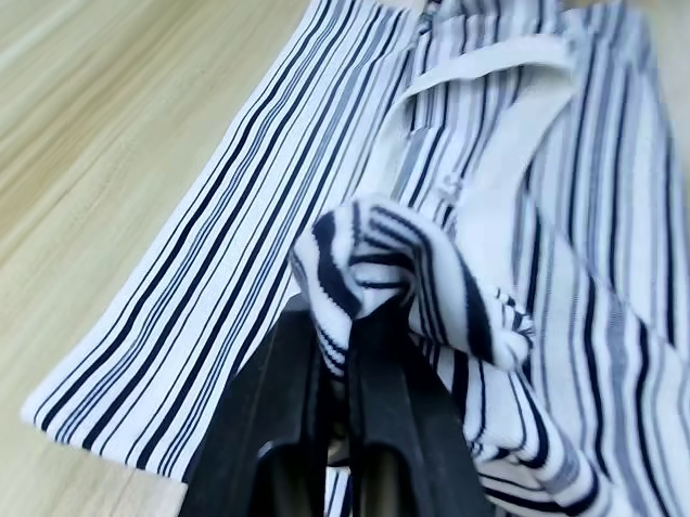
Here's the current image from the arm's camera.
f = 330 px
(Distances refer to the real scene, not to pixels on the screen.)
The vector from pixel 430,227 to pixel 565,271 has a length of 11 cm.
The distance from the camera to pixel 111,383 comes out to 13 cm.
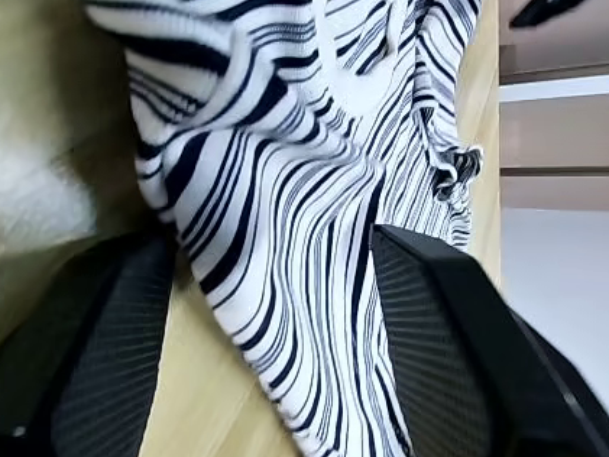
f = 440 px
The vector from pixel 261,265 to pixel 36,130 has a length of 6 cm.
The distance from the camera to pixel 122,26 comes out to 7 cm.
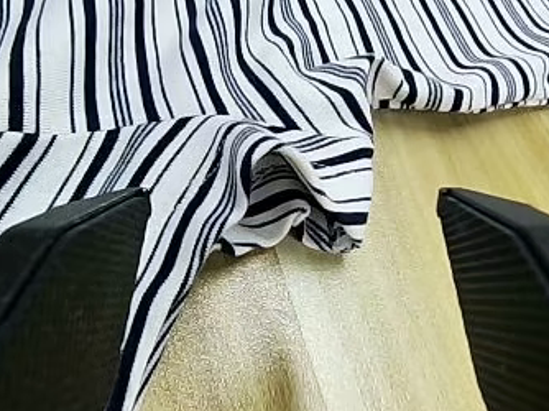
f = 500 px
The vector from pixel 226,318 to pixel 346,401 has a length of 4 cm.
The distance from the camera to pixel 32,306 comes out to 6 cm.
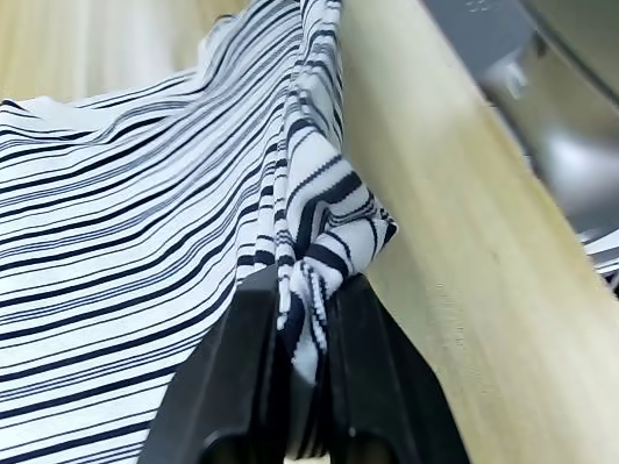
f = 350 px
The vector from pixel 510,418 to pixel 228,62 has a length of 24 cm.
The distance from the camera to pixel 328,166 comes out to 9 cm.
